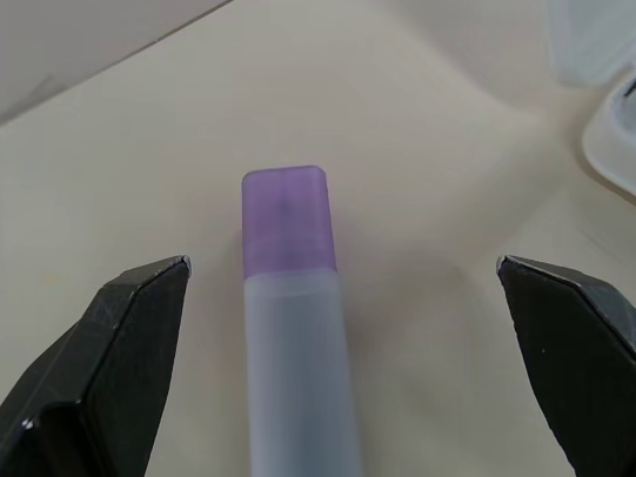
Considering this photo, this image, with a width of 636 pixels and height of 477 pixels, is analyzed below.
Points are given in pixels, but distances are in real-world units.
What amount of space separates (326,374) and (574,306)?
0.056 m

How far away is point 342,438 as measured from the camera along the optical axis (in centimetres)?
10.5

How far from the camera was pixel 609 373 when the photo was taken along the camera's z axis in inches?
2.67

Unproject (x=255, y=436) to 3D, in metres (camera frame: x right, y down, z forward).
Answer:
(-0.014, 0.046, 0.106)

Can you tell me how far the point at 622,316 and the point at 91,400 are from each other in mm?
77

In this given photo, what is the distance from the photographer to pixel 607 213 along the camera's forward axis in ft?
0.471

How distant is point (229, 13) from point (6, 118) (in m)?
0.103

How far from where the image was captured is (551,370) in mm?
82

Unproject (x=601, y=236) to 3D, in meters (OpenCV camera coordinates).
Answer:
(0.085, -0.001, 0.140)

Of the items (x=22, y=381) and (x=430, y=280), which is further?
(x=430, y=280)

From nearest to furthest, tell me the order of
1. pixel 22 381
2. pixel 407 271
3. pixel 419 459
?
pixel 22 381, pixel 419 459, pixel 407 271

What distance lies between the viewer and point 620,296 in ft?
0.244

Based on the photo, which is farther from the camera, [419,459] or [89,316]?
[419,459]

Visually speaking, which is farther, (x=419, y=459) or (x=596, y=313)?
(x=419, y=459)

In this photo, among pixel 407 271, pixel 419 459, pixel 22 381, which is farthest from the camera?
pixel 407 271

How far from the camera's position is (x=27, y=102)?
0.189m

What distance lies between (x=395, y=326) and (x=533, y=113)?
9.1 centimetres

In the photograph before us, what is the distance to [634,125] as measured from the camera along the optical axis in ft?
0.502

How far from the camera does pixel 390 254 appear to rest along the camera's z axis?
0.140 meters

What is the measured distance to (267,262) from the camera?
0.404 ft

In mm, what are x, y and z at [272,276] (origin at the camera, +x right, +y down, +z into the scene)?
(-12, 10, 121)

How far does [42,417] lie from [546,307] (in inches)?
3.21

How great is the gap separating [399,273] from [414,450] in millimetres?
48
